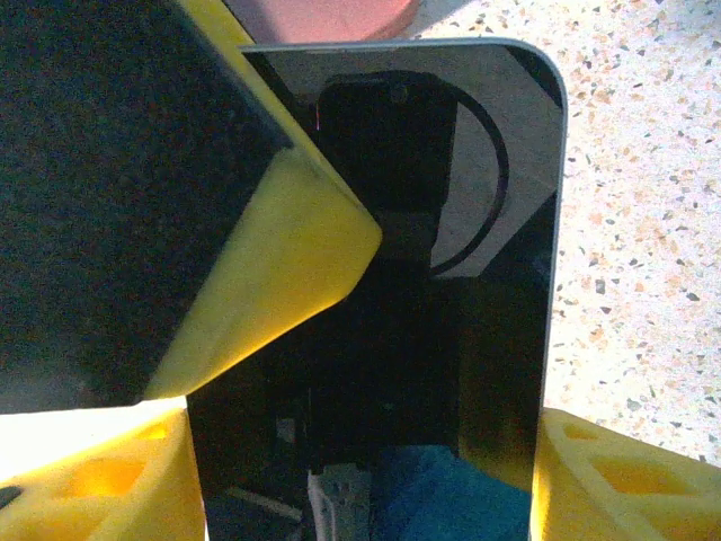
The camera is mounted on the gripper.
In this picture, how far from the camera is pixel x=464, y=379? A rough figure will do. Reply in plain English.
The camera is 85mm from pixel x=464, y=379.

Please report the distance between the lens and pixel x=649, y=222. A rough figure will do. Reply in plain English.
Roughly 138mm from the viewpoint.

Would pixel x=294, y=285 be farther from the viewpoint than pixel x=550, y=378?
No

